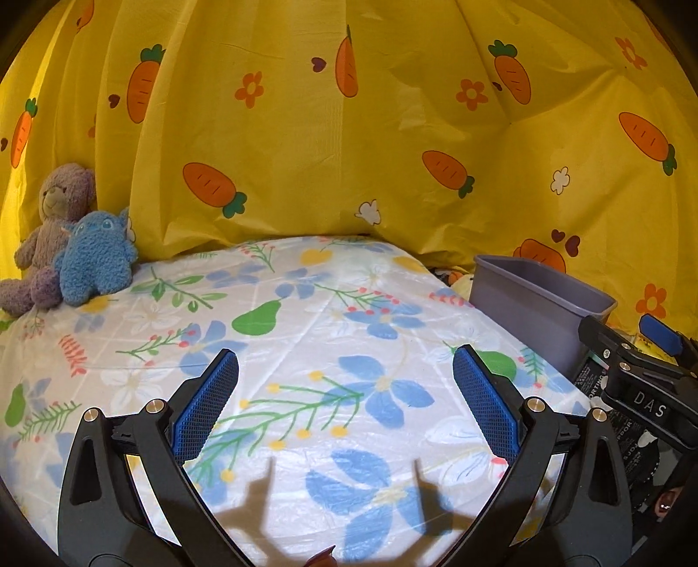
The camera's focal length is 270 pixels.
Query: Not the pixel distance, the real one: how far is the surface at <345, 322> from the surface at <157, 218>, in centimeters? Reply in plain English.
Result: About 39.6cm.
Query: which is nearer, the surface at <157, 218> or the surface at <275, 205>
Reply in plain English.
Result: Pretty sure it's the surface at <157, 218>.
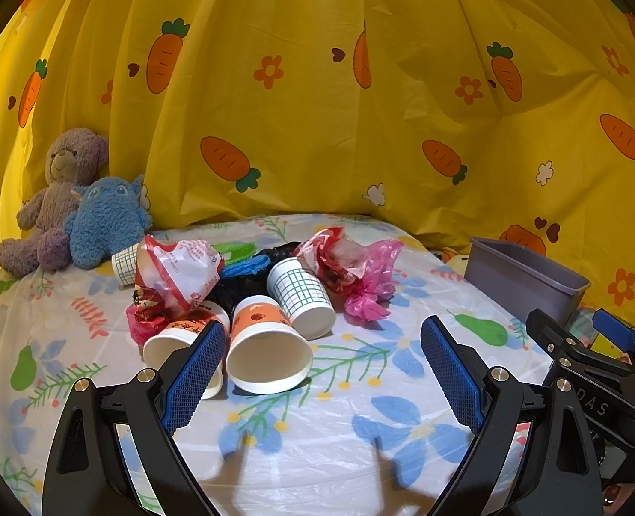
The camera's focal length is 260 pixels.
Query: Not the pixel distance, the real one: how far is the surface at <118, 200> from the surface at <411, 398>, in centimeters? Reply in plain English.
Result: About 56.0cm.
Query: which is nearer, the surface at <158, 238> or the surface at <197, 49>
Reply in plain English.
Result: Pretty sure it's the surface at <197, 49>.
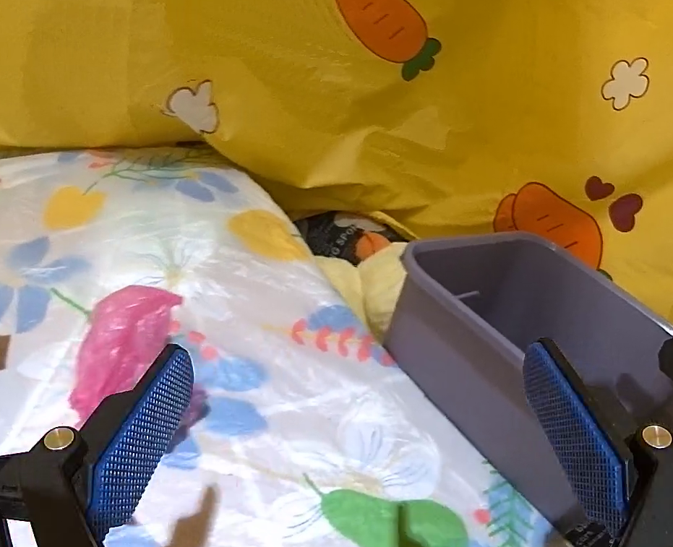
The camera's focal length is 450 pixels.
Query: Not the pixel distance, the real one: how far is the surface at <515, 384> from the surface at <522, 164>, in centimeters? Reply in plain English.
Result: About 36.9cm.
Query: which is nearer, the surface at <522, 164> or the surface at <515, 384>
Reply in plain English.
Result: Pretty sure it's the surface at <515, 384>.
